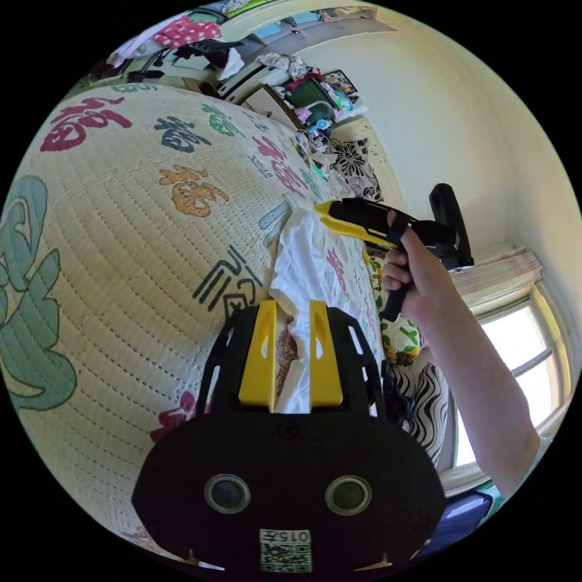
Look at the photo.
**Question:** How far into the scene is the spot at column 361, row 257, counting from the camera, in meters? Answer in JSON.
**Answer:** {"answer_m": 1.096}

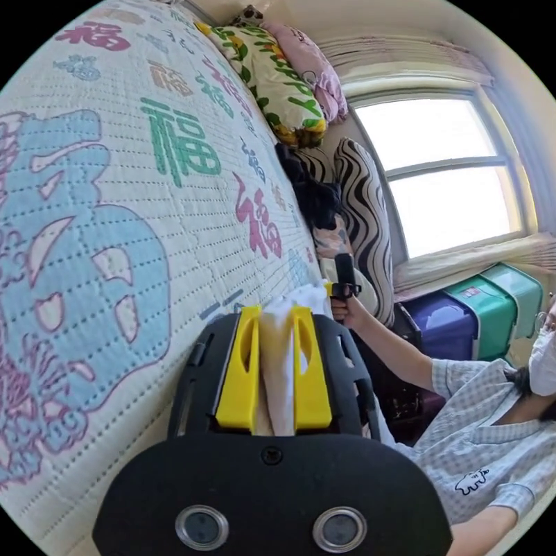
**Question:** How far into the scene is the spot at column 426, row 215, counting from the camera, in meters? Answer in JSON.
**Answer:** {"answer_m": 1.291}

